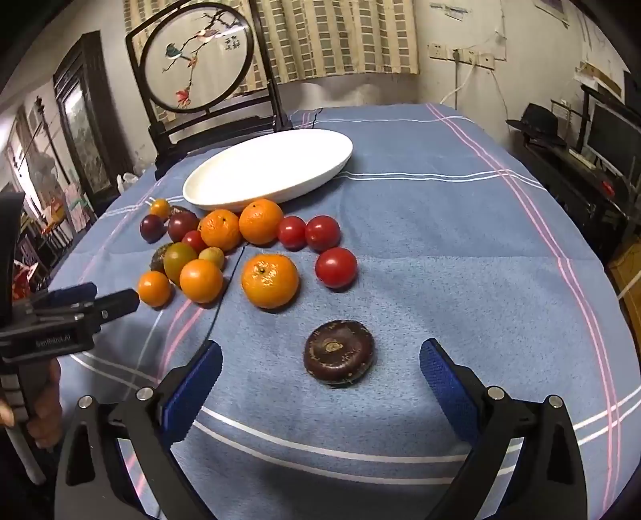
(1) Tell me by how much the spot at pixel (150, 158) is farther from the camera than the spot at pixel (436, 109). Report lengths in mm. Roughly is fine.
Solution: The spot at pixel (150, 158) is farther from the camera than the spot at pixel (436, 109) by 735 millimeters.
(2) Tell me by how much the spot at pixel (472, 96) is farther from the camera than the spot at pixel (197, 195). Report lengths in mm. Roughly is fine.
Solution: The spot at pixel (472, 96) is farther from the camera than the spot at pixel (197, 195) by 468 millimeters.
(3) Tell me by how much the spot at pixel (146, 358) is farther from the camera than the spot at pixel (348, 412). Report lengths in mm. Roughly is fine.
Solution: The spot at pixel (146, 358) is farther from the camera than the spot at pixel (348, 412) by 39 millimeters.
(4) Depth to the spot at pixel (408, 445), please. Report lengths in mm. Roughly is fine.
Solution: From the look of it, the spot at pixel (408, 445) is 104 millimeters from the camera.
(5) Estimate the real-world distance between the spot at pixel (436, 109) and the spot at pixel (197, 195). Report lengths in mm. Roughly is fine.
Solution: The segment joining the spot at pixel (436, 109) and the spot at pixel (197, 195) has a length of 625 millimeters.
(6) If I drew a straight line from the spot at pixel (348, 412) to the spot at pixel (408, 445), how long would it be (mm)? Roughly is fine.
Solution: The 3D distance between the spot at pixel (348, 412) and the spot at pixel (408, 445) comes to 40 millimeters.
